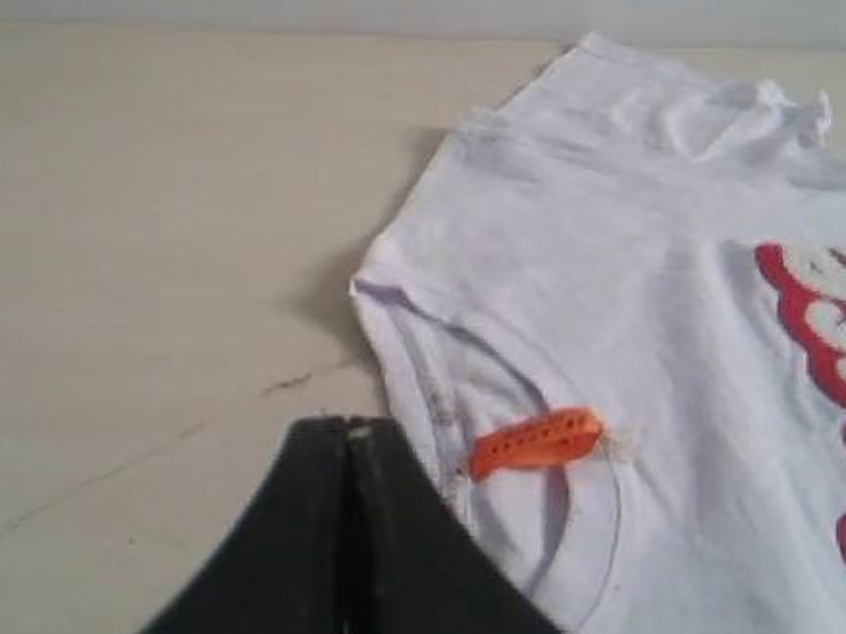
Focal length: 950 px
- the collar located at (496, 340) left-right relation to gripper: right
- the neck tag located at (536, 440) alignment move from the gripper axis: right 7 cm / down 12 cm
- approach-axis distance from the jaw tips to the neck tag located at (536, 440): 19 cm
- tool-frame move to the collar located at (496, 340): right 6 cm / down 11 cm / forward 26 cm
